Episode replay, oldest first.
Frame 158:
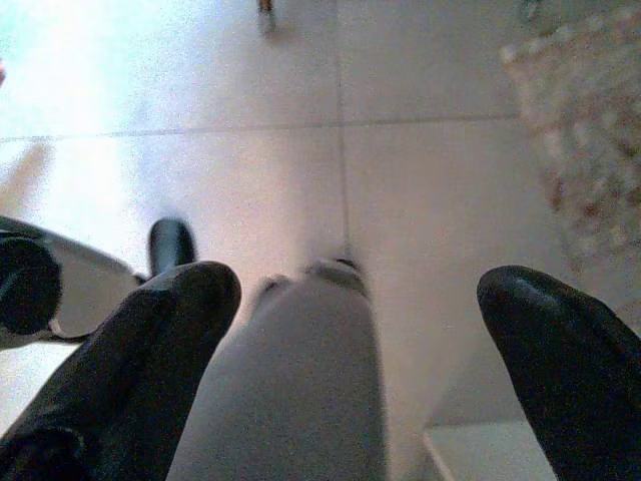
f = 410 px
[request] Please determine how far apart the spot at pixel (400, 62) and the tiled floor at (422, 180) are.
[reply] Approx. 184 mm.
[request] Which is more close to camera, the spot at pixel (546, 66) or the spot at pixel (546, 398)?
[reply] The spot at pixel (546, 398).
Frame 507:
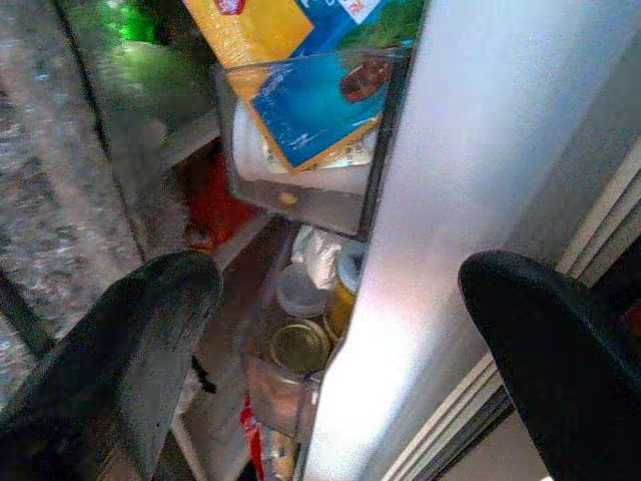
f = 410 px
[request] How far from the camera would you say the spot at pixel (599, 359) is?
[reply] Approx. 63 mm.
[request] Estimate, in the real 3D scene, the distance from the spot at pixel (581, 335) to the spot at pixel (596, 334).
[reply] Approx. 3 mm.
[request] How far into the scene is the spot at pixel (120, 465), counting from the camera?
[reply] Approx. 61 mm.
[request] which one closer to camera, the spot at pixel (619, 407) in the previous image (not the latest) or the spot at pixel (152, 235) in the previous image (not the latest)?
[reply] The spot at pixel (619, 407) in the previous image (not the latest).
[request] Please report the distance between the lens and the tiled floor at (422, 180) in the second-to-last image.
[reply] Approx. 625 mm.
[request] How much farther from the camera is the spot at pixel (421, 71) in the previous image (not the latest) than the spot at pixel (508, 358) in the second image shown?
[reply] 531 mm.
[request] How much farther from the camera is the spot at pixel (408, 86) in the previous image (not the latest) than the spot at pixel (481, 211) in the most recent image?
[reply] 512 mm.
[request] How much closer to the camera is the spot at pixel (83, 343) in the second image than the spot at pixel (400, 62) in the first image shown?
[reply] 556 mm.
